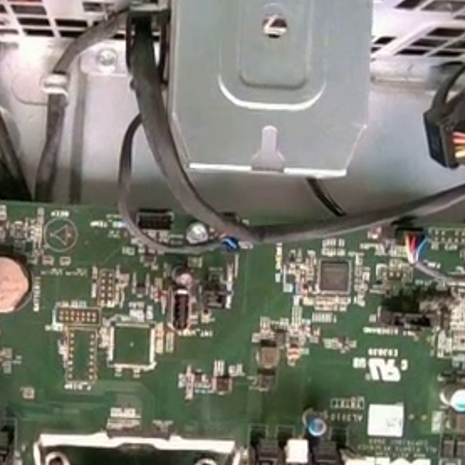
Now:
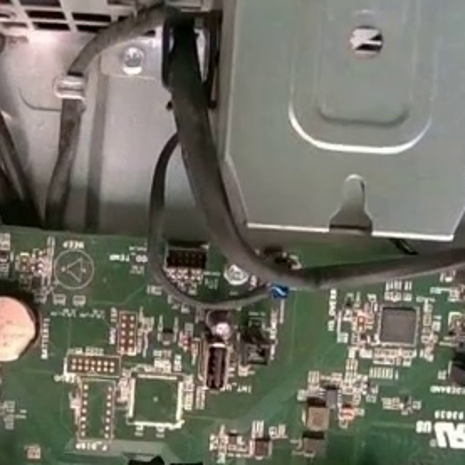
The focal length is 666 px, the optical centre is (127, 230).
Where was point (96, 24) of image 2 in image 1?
[75, 29]
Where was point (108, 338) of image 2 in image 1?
[90, 292]
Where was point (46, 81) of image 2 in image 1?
[34, 80]
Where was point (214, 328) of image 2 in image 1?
[178, 279]
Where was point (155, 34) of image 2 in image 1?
[123, 36]
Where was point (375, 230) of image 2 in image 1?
[286, 168]
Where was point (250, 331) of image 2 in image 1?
[210, 284]
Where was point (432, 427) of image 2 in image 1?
[366, 363]
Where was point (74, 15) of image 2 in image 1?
[57, 22]
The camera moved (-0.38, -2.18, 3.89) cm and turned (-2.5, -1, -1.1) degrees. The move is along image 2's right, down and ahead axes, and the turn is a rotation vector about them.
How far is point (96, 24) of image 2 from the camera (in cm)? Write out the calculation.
In image 1: (75, 29)
Lens distortion: small
With the camera's turn undone = (75, 29) rotated by (2.5, 1, 1.1) degrees = (90, -4)
Parallax in y = -4 - 24 = -28 px
Pixels from centre = -4 - 230 = -234 px
Depth = (focal length * move down - pixels from centre * move ahead) / parallax = (666 * (-2.18) - (-234) * 3.89) / (-28) = (-1451.88 - (-910.26)) / (-28) = -541.62 / (-28) = 19.3 cm
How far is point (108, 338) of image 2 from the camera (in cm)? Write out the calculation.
In image 1: (90, 292)
Lens distortion: small
With the camera's turn undone = (90, 292) rotated by (2.5, 1, 1.1) degrees = (101, 262)
Parallax in y = 262 - 338 = -76 px
Pixels from centre = 262 - 230 = 32 px
Depth = (focal length * move down - pixels from centre * move ahead) / parallax = (666 * (-2.18) - 32 * 3.89) / (-76) = (-1451.88 - 124.48) / (-76) = -1576.36 / (-76) = 20.7 cm
